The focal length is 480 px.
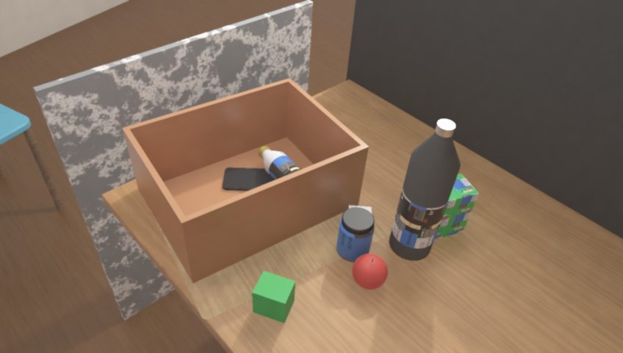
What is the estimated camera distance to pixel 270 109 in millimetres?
1152

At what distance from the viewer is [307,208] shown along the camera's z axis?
3.187 ft

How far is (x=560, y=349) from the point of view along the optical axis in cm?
84.5

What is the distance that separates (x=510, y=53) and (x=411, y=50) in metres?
0.273

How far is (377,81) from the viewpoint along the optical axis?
1.395 m

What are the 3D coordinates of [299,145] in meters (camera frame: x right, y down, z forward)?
(-0.030, -0.077, 1.199)

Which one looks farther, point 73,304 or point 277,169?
point 73,304

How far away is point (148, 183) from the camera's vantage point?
927 millimetres

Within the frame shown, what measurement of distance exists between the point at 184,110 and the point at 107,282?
3.457 feet

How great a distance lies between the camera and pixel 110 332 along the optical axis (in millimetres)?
1637

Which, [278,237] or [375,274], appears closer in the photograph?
[375,274]

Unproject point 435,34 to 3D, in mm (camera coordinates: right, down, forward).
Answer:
(306, -352, 1179)

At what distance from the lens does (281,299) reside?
814 millimetres

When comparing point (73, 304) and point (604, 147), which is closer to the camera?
point (604, 147)

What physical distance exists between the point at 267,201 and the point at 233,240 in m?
0.098

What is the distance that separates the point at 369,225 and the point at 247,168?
0.364 metres

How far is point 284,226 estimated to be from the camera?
96.4 centimetres
